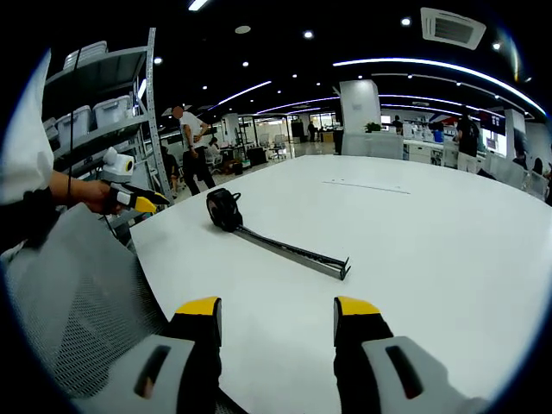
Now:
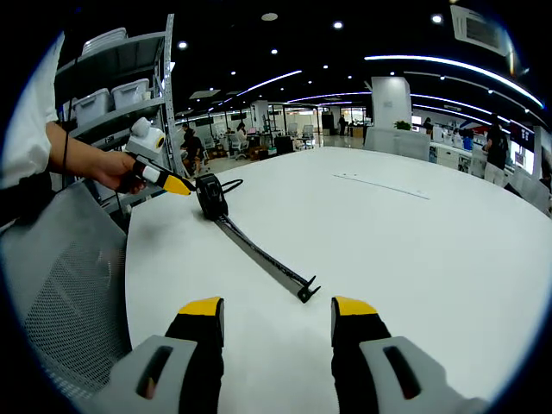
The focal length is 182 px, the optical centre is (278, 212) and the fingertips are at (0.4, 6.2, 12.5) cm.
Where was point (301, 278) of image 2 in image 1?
[338, 260]
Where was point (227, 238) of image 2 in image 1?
[251, 245]
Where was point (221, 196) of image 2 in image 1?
[235, 208]
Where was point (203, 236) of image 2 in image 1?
[223, 247]
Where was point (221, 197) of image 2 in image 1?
[235, 209]
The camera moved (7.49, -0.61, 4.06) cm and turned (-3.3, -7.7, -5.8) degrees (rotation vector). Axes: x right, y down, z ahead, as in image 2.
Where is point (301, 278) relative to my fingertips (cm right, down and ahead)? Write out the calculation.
Same point in image 1: (338, 260)
Lens distortion: small
With the camera's turn undone = (338, 260) rotated by (3.3, 7.7, 5.8) degrees = (360, 258)
Shift in x = 360 − 301 = 59 px
Pixels from centre = 360 − 278 = 82 px
Depth = (focal length × move right − pixels from centre × move ahead) ÷ shift = (182 × 7.49 − 82 × 4.06) ÷ 59 = (1363.18 − 332.92) ÷ 59 = 1030.26 ÷ 59 = 17.5 cm
Right of the camera ≈ 2.3 cm
Down from the camera ≈ 6.6 cm
From the fingertips = (right, down, depth) − fingertips = (2.3, 6.6, 17.5) − (0.4, 6.2, 12.5) = (1.9, 0.4, 5.0) cm
Between the fingers? no
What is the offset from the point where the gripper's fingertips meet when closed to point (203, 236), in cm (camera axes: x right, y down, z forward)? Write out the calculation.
Same point in image 1: (223, 247)
Lens distortion: too large to triangulate
Depth by eye ≈ 29.8 cm
Right of the camera ≈ -13.3 cm
Down from the camera ≈ 4.2 cm
From the fingertips = (right, down, depth) − fingertips = (-13.3, 4.2, 29.8) − (0.4, 6.2, 12.5) = (-13.7, -2.0, 17.3) cm
Between the fingers? no
